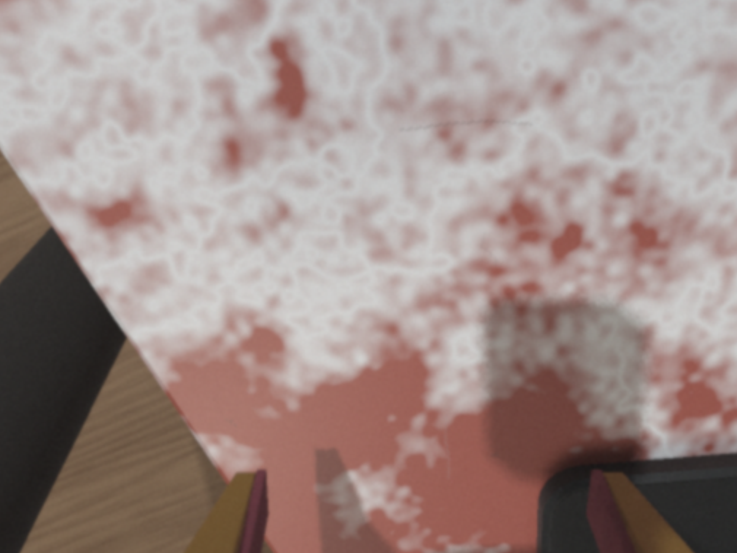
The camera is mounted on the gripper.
Does the phone seen at column 723, row 515 or the point at column 225, row 251 sit farther from the camera?
=> phone seen at column 723, row 515
Find which of the point at column 458, row 331 and the point at column 717, row 48 lies farther from the camera.
=> point at column 458, row 331
Depth of the point at column 527, row 126 from the viewer, in inches? Just the number.
=> 6.3
i need the depth for the point at column 457, row 540
Answer in inches. Just the number.
=> 8.2
Give me the depth of the point at column 140, row 514. Answer in inches. Just the number.
=> 41.5
How far back from the lens is the point at column 164, row 298, in inches? Just the number.
=> 6.9
